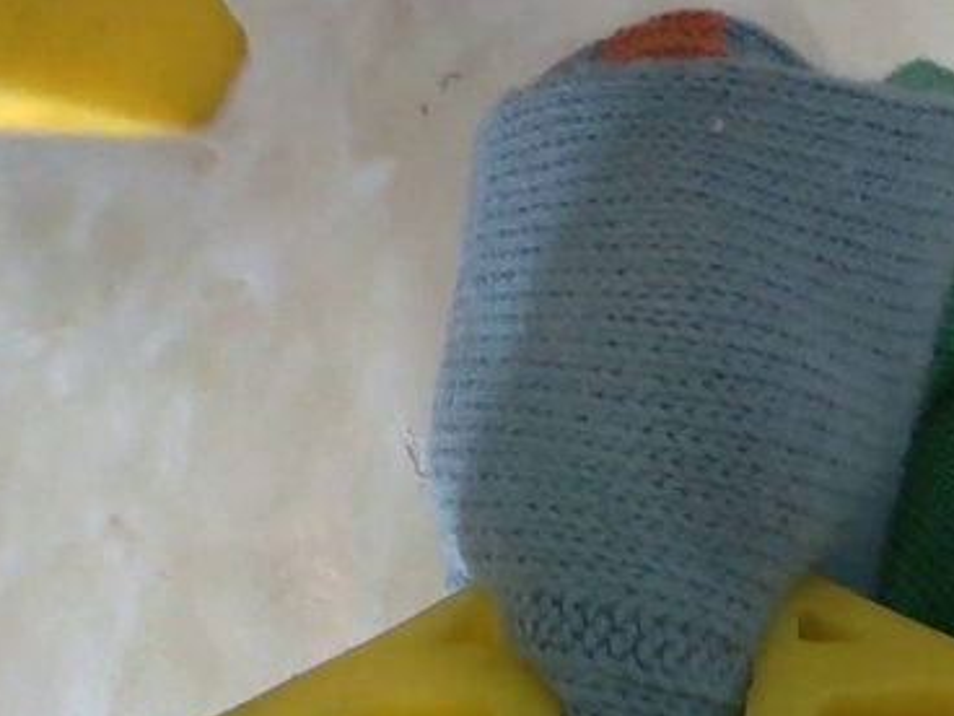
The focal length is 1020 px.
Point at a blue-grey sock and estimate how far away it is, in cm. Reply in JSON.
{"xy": [714, 242], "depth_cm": 8.0}
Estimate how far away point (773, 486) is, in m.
0.077
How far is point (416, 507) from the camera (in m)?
0.132
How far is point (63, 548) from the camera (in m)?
0.142
